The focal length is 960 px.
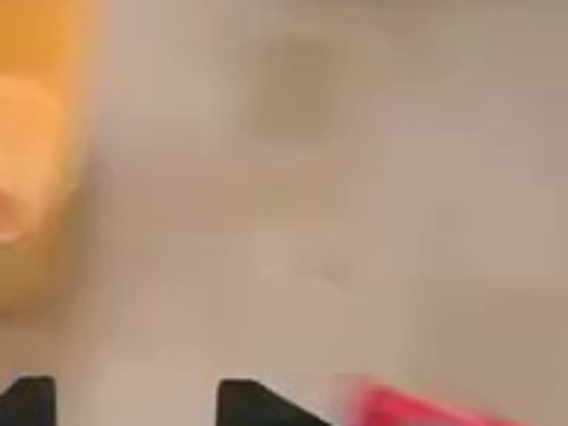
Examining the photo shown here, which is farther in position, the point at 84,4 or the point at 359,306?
the point at 359,306

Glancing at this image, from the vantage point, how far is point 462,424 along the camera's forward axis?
35.9cm

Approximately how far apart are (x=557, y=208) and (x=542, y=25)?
10.1 cm

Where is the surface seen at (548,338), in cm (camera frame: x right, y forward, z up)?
(9.5, 38.4, -4.7)

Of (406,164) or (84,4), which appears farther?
(406,164)

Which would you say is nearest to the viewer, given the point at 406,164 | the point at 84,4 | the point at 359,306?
the point at 84,4

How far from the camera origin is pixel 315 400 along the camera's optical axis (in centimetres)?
35.6

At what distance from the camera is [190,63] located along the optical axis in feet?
1.429

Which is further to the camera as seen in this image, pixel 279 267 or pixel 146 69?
pixel 146 69

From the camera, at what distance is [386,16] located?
1.527 ft

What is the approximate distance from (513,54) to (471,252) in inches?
4.30

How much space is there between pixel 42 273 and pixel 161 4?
16.3 centimetres

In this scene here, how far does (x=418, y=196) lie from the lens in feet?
1.353

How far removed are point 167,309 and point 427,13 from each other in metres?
0.196

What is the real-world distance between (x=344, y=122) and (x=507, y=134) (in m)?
0.068

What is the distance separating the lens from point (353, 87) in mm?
440

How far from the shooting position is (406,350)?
0.373 meters

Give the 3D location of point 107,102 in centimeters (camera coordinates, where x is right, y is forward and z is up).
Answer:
(-7.8, 41.8, 4.9)

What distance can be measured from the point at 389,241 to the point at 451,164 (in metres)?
0.048

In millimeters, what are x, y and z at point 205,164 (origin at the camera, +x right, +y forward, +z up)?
(-34, 407, 20)

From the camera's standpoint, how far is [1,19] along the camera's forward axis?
0.389 meters

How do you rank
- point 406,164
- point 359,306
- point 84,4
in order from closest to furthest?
point 84,4
point 359,306
point 406,164

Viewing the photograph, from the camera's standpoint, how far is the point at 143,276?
1.226 feet
